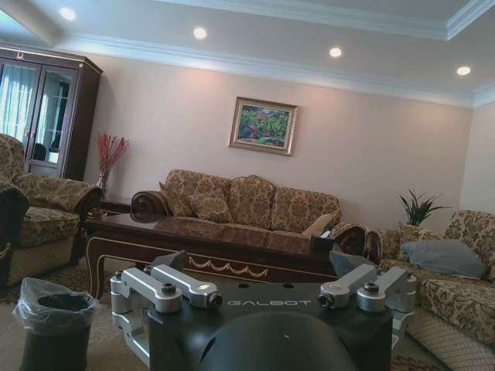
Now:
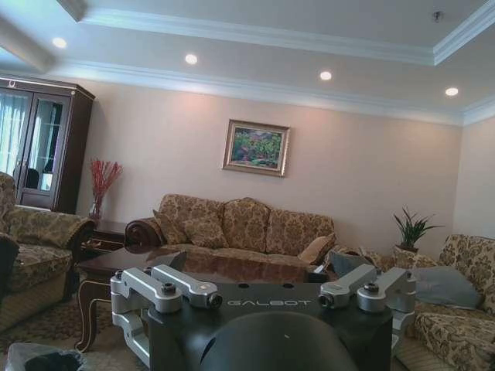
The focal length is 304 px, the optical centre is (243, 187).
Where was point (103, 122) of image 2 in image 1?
[110, 97]
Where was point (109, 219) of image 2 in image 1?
[115, 193]
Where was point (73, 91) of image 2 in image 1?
[81, 64]
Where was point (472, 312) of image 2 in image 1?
[477, 282]
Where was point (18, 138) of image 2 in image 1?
[26, 110]
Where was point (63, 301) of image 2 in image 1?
[70, 264]
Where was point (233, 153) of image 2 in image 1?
[239, 131]
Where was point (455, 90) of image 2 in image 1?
[468, 69]
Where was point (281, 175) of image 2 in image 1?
[287, 153]
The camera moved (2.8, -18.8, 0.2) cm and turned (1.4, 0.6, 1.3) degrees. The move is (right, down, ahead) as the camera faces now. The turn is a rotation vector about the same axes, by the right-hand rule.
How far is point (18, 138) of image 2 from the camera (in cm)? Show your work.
Same point in image 1: (26, 110)
Lens distortion: small
With the camera's turn undone = (26, 110) rotated by (-1.4, -0.6, -1.3) degrees = (21, 122)
Parallax in y = 122 - 138 = -16 px
Pixels from centre = 122 - 187 = -65 px
Depth = (focal length * move down - pixels from centre * move ahead) / parallax = (304 * (-18.8) - (-65) * 0.2) / (-16) = (-5715.2 - (-13)) / (-16) = -5702.2 / (-16) = 356.4 cm
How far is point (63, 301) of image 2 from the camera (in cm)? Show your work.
Same point in image 1: (70, 264)
Lens distortion: small
With the camera's turn undone = (70, 264) rotated by (-1.4, -0.6, -1.3) degrees = (66, 276)
Parallax in y = 276 - 301 = -25 px
Pixels from centre = 276 - 187 = 89 px
Depth = (focal length * move down - pixels from centre * move ahead) / parallax = (304 * (-18.8) - 89 * 0.2) / (-25) = (-5715.2 - 17.8) / (-25) = -5733 / (-25) = 229.3 cm
